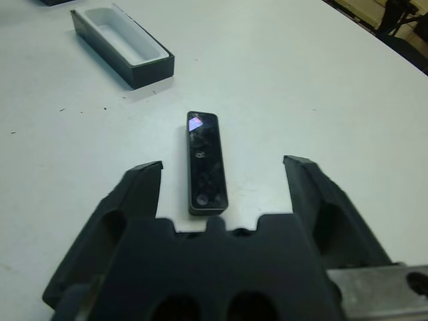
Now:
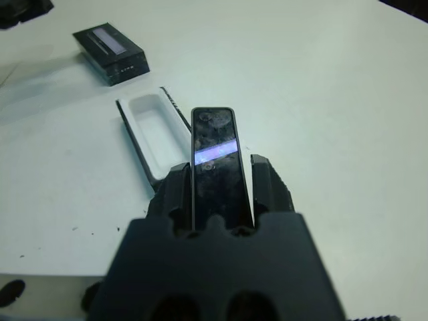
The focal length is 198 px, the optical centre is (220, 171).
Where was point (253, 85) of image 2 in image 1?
[193, 18]
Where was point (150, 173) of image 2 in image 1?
[127, 62]
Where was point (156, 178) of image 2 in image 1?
[135, 65]
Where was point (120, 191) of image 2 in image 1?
[94, 85]
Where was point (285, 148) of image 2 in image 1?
[226, 63]
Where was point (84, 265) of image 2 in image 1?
[80, 133]
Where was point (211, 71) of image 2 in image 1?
[153, 2]
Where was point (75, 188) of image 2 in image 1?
[46, 83]
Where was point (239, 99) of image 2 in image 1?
[183, 26]
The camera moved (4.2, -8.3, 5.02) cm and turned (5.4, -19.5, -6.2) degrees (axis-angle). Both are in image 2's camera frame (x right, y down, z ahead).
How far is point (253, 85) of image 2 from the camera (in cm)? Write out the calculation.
Same point in image 1: (193, 18)
Lens distortion: small
Corrected for the turn = (193, 18) rotated by (-5.4, 19.5, 6.2) degrees = (276, 44)
Shift in y = 44 - 85 = -41 px
Pixels from centre = 44 - 171 = -127 px
Depth = (focal length · move down - pixels from centre · move ahead) / shift = (198 · (-8.3) - (-127) · 5.02) / (-41) = (-1643.4 - (-637.54)) / (-41) = -1005.86 / (-41) = 24.5 cm
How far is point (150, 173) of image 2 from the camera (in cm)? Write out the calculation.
Same point in image 1: (127, 62)
Lens distortion: small
Corrected for the turn = (127, 62) rotated by (-5.4, 19.5, 6.2) degrees = (212, 88)
Shift in y = 88 - 173 = -85 px
Pixels from centre = 88 - 171 = -83 px
Depth = (focal length · move down - pixels from centre · move ahead) / shift = (198 · (-8.3) - (-83) · 5.02) / (-85) = (-1643.4 - (-416.66)) / (-85) = -1226.74 / (-85) = 14.4 cm
